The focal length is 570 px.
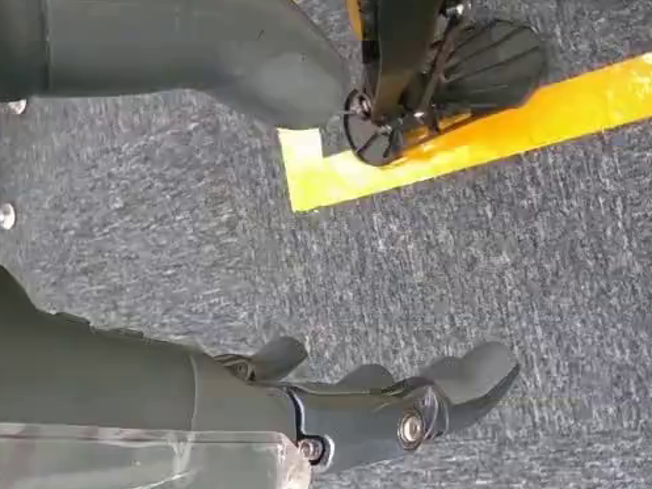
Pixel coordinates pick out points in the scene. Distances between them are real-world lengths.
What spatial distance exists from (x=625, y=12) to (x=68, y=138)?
2.846 feet

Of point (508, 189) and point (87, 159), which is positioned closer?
point (508, 189)

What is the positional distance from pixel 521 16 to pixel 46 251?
87.5 centimetres

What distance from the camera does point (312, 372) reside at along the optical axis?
29.47 inches

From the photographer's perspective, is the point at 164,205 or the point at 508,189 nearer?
the point at 508,189

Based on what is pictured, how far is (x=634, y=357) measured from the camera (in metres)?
0.544

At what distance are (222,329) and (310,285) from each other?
16.9cm

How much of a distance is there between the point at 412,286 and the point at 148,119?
1.664ft

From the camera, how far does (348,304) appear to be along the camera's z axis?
0.719 meters

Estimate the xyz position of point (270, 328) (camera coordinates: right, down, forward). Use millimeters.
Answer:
(-75, 117, 785)

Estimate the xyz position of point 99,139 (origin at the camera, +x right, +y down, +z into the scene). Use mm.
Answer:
(-373, -172, 970)

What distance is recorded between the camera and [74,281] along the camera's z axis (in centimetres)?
101.0

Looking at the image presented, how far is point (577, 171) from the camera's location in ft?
1.880

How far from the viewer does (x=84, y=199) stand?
3.250 ft

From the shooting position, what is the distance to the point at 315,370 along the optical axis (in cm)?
74.5

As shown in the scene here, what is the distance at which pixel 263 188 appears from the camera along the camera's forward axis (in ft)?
2.596

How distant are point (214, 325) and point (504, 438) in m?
0.438

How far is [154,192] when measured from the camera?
35.55 inches

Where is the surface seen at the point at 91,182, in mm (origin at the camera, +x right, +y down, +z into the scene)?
(-392, -102, 982)

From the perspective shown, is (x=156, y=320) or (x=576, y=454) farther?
(x=156, y=320)

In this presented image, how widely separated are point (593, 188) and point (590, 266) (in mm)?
80
